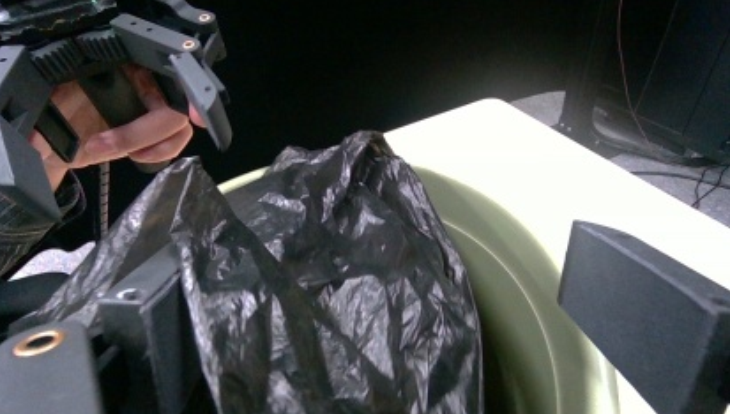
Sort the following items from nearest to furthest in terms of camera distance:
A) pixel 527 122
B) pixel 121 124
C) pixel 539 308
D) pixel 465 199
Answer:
pixel 539 308
pixel 465 199
pixel 121 124
pixel 527 122

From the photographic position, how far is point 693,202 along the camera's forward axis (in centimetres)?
132.9

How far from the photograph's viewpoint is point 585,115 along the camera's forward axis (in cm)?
152.0

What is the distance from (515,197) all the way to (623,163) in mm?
1361

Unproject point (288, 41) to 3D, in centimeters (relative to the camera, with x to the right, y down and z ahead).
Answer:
(-21.9, -47.6, 110.1)

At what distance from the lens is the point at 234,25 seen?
1027 mm

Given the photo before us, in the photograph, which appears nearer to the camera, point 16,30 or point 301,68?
point 16,30

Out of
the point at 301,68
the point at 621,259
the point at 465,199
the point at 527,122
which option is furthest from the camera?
the point at 301,68

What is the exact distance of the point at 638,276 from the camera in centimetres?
6.8

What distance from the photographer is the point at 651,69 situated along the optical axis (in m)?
1.333

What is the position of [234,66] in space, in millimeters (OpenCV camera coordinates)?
(-373, -401, 1089)

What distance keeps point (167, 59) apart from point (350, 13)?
1.065 m

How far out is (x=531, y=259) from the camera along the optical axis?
16.4 centimetres

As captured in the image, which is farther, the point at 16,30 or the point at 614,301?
the point at 16,30

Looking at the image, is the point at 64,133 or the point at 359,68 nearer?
the point at 64,133

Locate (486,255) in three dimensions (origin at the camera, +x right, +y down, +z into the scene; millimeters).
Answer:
(62, 25, 196)

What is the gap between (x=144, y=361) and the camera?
65mm

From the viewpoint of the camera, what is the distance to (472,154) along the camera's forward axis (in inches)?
21.34

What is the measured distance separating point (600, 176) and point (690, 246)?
0.127 metres

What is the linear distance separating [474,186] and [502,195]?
303 mm

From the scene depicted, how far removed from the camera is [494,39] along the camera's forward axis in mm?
1338

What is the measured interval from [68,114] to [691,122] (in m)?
1.740

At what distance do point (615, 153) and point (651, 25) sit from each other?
0.489m
